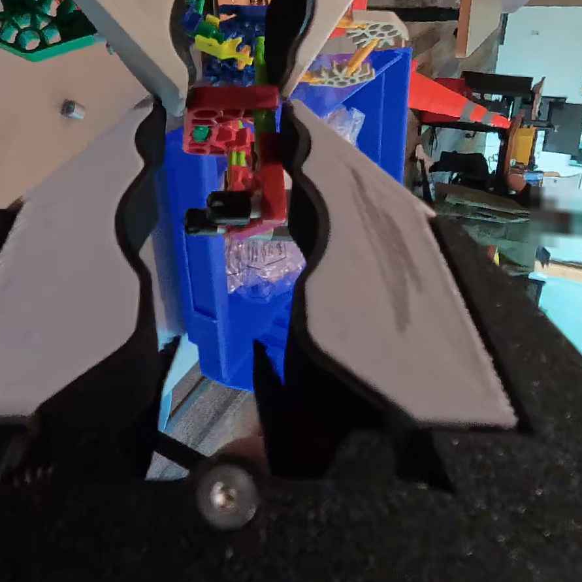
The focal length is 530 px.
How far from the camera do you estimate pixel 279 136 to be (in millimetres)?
128

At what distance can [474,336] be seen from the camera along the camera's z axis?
0.080m

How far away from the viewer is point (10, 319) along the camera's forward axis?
73mm

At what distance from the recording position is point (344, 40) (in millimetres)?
182

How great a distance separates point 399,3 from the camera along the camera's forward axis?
3.061 meters

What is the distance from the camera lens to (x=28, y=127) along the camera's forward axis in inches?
9.94

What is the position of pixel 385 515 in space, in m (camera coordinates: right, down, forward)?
(0.008, 0.020, 0.058)

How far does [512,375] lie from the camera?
0.076m

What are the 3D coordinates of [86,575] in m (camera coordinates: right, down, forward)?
(-0.018, 0.024, 0.052)

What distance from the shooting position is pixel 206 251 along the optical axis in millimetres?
364

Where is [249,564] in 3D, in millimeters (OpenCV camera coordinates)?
(-4, 23, 54)

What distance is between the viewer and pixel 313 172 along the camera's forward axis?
104 millimetres
